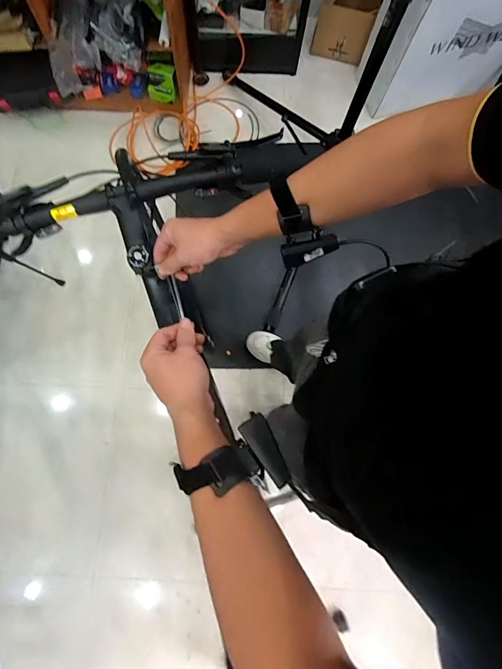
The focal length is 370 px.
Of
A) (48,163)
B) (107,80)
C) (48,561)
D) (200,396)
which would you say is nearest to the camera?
(200,396)

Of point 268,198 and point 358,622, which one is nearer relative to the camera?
point 268,198

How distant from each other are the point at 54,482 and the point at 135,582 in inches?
16.90

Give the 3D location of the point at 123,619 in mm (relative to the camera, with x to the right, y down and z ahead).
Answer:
(-419, 909, 1285)

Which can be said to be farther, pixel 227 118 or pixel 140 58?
pixel 227 118

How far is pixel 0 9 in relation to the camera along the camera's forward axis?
1.17m

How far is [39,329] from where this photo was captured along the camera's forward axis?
1.43 meters

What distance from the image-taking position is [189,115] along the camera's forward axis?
5.241 feet

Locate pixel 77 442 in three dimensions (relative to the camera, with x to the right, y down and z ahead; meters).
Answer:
(-0.634, 0.381, 1.353)

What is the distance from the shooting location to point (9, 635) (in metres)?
1.29

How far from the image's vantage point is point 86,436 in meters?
1.36

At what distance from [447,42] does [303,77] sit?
2.110ft

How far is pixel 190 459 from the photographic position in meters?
0.36

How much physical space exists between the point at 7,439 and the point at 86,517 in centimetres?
41.2

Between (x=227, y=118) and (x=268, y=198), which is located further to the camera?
(x=227, y=118)

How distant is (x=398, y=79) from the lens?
153.3 cm

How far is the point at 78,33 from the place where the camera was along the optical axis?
4.023 feet

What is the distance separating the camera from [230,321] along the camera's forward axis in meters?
1.46

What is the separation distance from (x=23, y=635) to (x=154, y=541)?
0.51 metres

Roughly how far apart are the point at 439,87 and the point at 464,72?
0.10 meters

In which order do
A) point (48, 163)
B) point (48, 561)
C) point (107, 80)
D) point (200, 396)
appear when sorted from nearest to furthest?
point (200, 396) → point (48, 561) → point (107, 80) → point (48, 163)

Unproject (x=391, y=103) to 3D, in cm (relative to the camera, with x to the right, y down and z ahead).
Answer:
(66.3, -110.2, 166.9)

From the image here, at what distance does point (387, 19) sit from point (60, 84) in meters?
1.29
